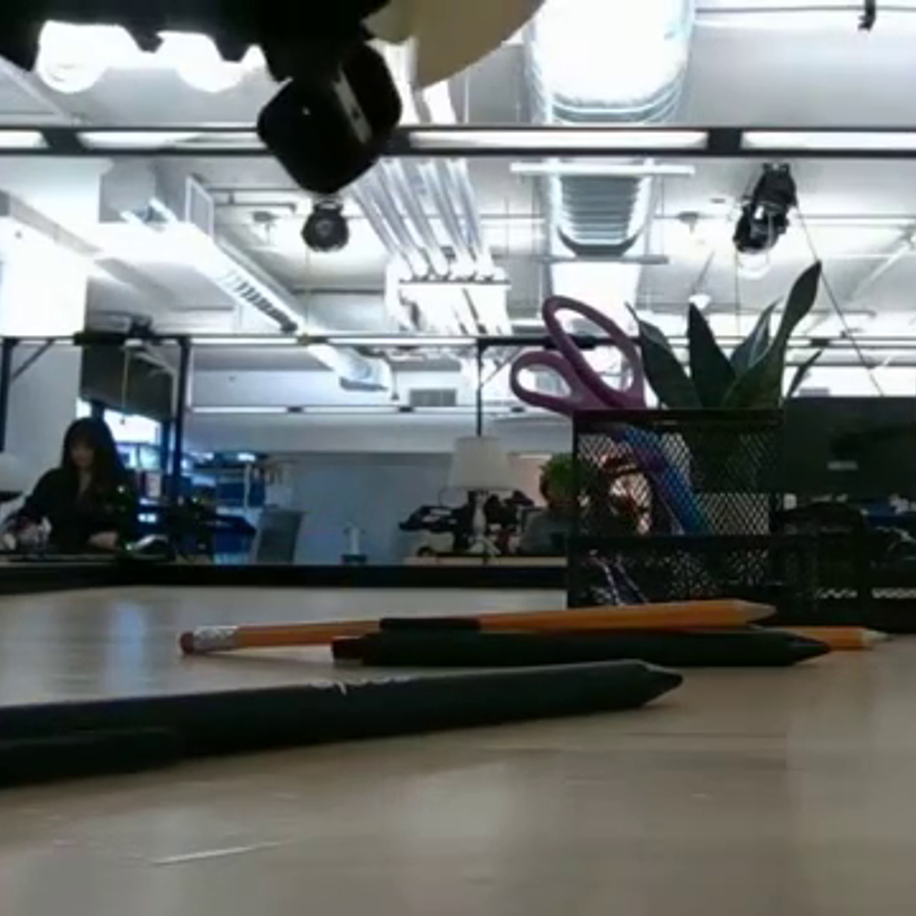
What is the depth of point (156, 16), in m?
0.32
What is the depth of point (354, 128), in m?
0.38
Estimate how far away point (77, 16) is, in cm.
34.1
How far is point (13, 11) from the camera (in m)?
0.34
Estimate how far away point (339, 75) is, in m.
0.36
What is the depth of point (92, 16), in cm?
33.7
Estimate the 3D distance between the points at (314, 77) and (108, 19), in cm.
9.4
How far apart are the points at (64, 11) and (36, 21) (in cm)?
2.9
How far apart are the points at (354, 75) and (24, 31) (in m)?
0.14
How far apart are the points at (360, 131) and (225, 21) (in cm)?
7.6
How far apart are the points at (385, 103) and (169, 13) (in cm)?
10.0
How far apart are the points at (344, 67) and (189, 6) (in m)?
0.08
